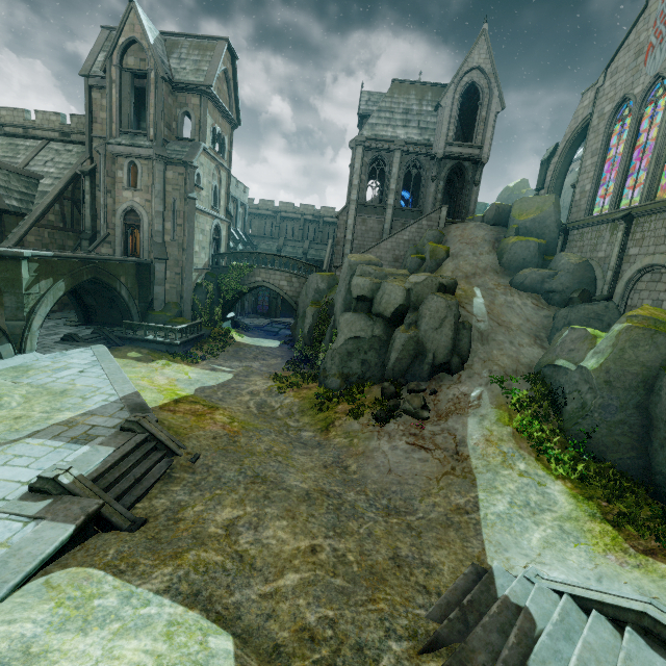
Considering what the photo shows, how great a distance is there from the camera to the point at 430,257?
2456 centimetres

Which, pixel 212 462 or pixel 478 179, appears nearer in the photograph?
pixel 212 462

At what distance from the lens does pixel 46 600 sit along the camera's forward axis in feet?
17.8

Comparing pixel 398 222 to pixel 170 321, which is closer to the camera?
pixel 170 321

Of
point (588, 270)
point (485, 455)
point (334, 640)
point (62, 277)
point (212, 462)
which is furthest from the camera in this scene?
point (588, 270)

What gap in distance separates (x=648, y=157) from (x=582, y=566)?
2369 inches

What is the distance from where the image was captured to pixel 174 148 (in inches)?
978

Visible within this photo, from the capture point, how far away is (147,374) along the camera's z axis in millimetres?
18469

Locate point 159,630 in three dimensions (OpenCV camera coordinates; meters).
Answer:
(-2.84, 4.87, 5.46)

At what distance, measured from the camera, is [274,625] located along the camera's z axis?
6.22 metres

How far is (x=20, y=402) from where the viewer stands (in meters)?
11.5

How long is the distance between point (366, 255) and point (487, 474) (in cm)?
1587

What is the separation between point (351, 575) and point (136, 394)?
1039cm

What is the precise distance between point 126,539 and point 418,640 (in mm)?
6389

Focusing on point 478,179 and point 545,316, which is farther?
point 478,179

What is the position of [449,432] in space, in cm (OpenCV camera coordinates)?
(463, 397, 1330)

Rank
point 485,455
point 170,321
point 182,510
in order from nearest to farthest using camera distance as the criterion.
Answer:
point 182,510
point 485,455
point 170,321

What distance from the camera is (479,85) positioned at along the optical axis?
2733 cm

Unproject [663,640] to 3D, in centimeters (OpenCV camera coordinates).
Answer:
(574, 534, 579)

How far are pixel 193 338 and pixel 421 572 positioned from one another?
2080 centimetres

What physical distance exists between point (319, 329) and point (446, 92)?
22.1 metres

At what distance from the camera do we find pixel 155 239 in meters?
24.8

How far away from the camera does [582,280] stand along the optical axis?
19.8 metres
